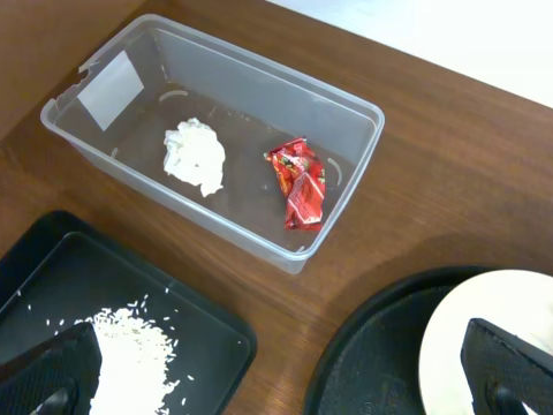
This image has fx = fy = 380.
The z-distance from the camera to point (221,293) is 40 cm.
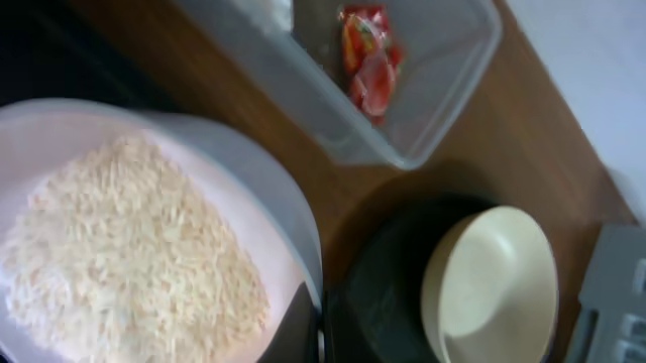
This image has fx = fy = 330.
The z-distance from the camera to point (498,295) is 41 cm.
